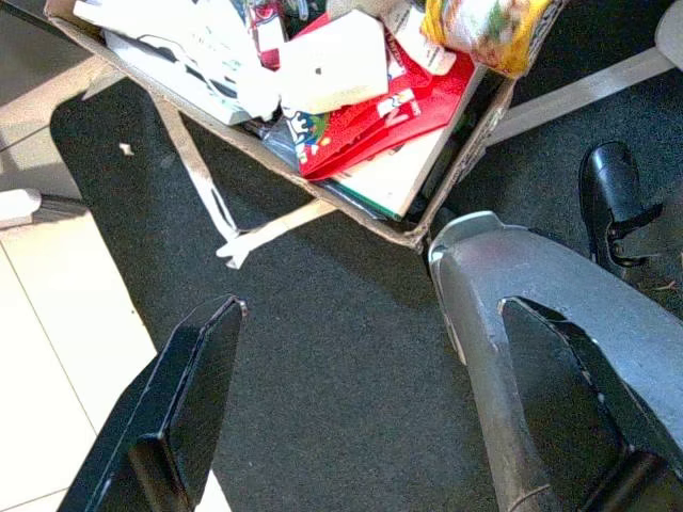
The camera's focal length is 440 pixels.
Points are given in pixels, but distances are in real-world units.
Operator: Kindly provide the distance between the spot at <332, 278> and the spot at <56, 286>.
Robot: Best guess: 47.0 cm.
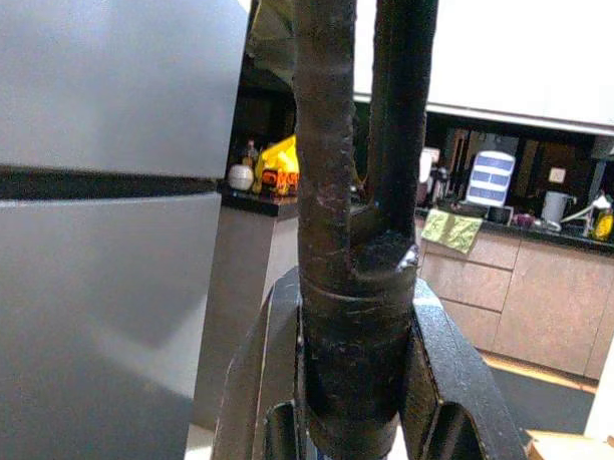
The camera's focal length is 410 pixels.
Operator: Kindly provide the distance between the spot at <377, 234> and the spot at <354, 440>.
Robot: Best guess: 4.2 cm.
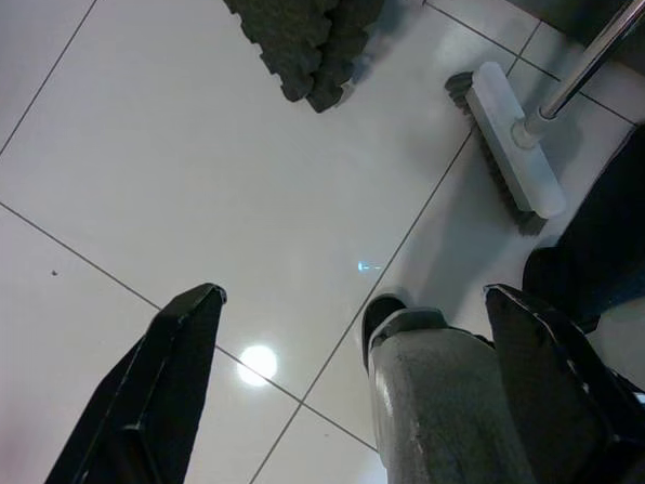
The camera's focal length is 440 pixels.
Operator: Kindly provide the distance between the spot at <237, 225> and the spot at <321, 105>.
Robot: Best guess: 20.5 cm.
